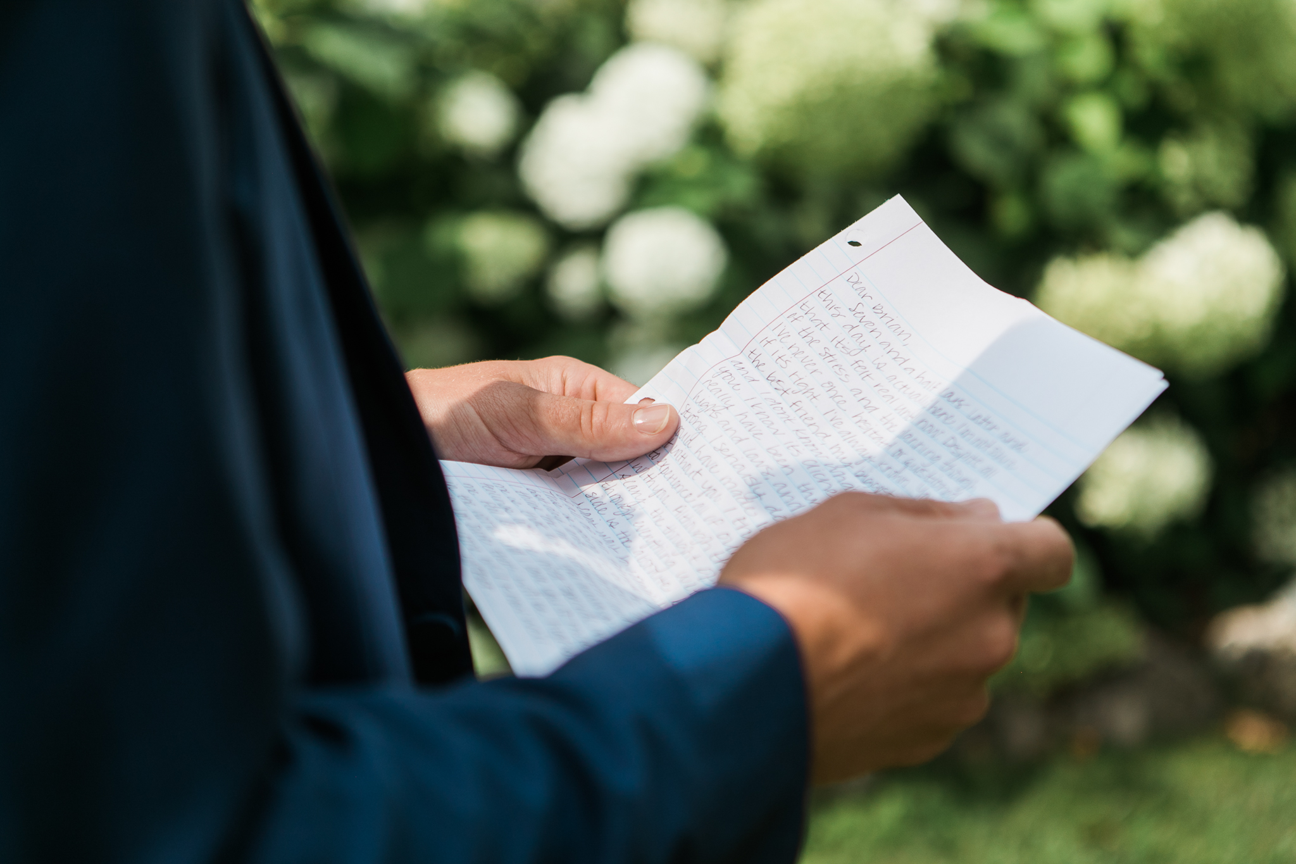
| est. length of the white hydrangea flower at 1176,295 | 16.0 cm |
